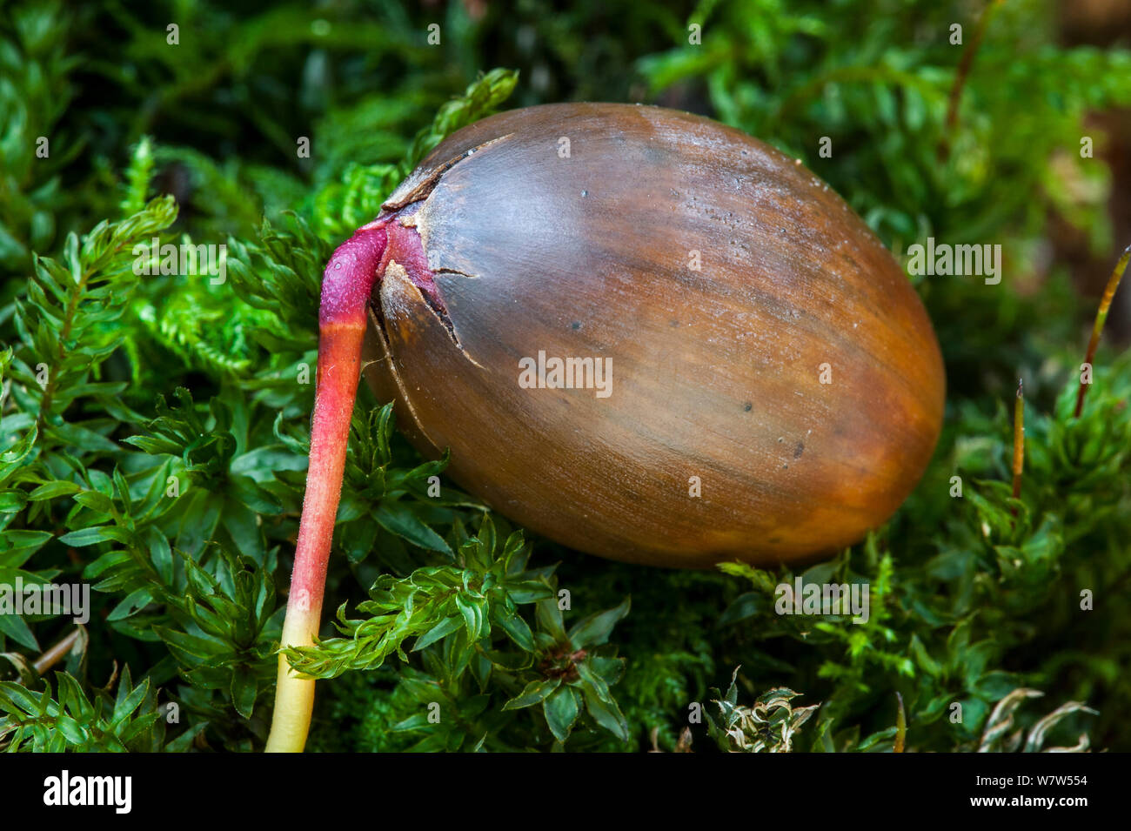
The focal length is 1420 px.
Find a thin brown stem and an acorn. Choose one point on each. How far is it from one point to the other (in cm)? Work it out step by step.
Thin brown stem: pixel (1018, 441), depth ≈ 6.5 cm
Acorn: pixel (626, 344), depth ≈ 5.6 cm
Difference in the image plane ≈ 1.9 cm
Depth difference = 6.5 − 5.6 = 0.9 cm
Total distance = √(difference in the image plane² + depth difference²) = √(1.9² + 0.9²) = 2.1 cm
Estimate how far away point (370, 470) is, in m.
0.061
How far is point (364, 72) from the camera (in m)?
0.089
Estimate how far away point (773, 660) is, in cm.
6.5
